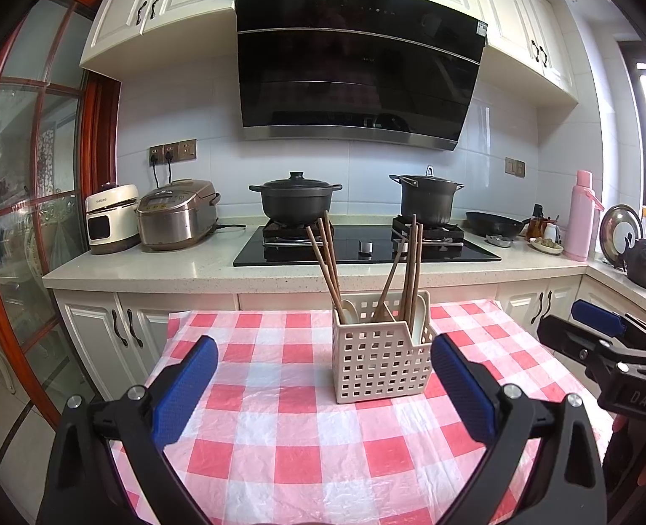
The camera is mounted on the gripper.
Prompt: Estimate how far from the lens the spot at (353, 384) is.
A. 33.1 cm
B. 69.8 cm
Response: A

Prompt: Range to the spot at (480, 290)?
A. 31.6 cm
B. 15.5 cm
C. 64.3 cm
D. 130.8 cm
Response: C

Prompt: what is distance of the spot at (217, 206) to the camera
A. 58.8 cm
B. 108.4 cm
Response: B

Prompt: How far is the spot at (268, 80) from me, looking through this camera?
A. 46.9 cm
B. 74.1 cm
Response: B

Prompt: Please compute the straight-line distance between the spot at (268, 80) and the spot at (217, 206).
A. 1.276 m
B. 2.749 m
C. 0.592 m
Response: C

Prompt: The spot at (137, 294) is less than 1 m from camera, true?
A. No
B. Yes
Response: B

